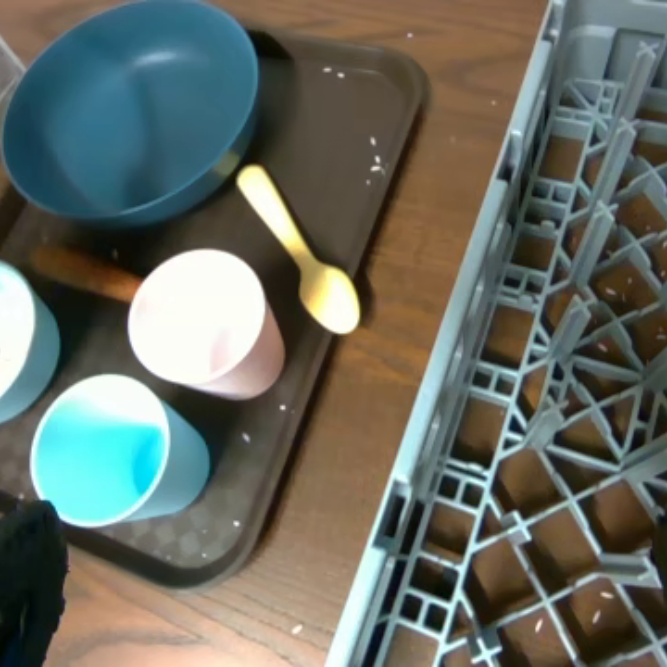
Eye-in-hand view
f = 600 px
What distance lies between the spoon at [327, 288] and the tips of the gripper, in metres?
Answer:
The gap is 0.299 m.
Give the along-axis distance from the fingertip plane to the brown serving tray at [343, 91]. (in metres)
Answer:
0.433 m or so.
Tell me how to nudge the arm so it's aiming right at the brown serving tray at [343, 91]. (in metres)
Answer:
I'd say 0.007 m left and 0.046 m up.
